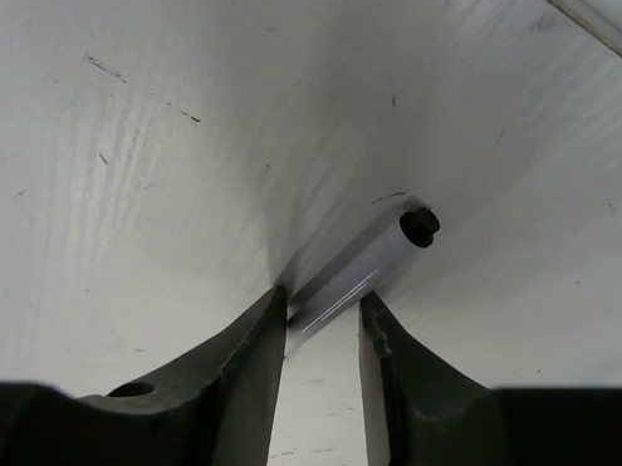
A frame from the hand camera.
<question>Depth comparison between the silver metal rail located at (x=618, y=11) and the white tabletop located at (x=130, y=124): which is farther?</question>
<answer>the white tabletop</answer>
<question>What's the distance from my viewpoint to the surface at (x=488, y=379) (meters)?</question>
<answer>approximately 0.183 meters</answer>
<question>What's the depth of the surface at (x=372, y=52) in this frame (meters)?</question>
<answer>approximately 0.091 meters</answer>
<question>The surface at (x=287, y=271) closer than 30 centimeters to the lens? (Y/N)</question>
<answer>Y</answer>
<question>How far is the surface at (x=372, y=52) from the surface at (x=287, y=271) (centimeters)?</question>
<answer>approximately 6.8 centimeters</answer>
